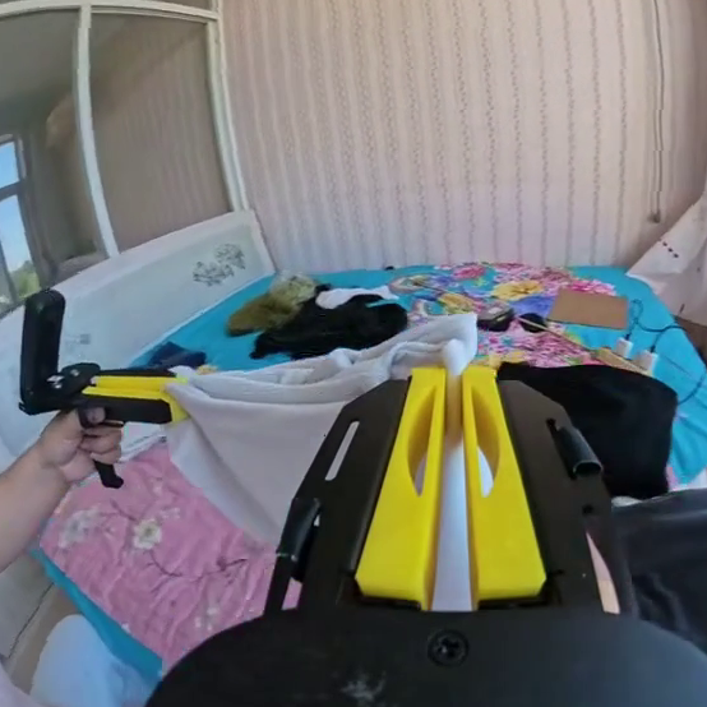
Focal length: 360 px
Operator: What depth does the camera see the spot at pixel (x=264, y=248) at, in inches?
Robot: 87.9 inches
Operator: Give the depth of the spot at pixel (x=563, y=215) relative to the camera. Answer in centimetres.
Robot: 153.3 centimetres
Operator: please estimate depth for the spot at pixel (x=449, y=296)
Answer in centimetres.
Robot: 149.7 centimetres
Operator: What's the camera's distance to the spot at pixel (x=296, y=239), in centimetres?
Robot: 212.9 centimetres
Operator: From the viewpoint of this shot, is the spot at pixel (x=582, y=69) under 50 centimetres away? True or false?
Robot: false
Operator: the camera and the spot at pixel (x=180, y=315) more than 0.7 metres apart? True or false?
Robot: true
